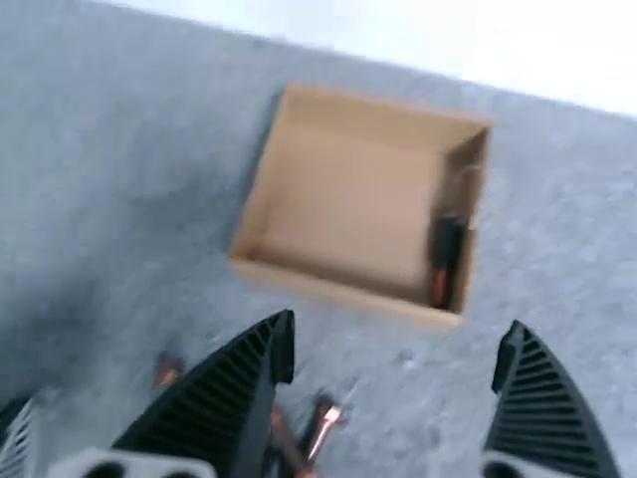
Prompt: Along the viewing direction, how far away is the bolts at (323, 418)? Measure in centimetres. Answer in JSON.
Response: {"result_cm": 29.6}

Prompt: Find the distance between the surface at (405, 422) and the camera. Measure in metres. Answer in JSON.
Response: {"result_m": 0.299}

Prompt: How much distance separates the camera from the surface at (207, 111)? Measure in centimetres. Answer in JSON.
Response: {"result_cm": 40.0}

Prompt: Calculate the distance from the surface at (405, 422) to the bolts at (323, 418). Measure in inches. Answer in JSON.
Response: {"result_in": 2.1}

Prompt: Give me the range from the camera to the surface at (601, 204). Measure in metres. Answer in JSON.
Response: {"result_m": 0.348}

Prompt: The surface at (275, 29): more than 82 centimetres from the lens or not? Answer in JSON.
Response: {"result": false}

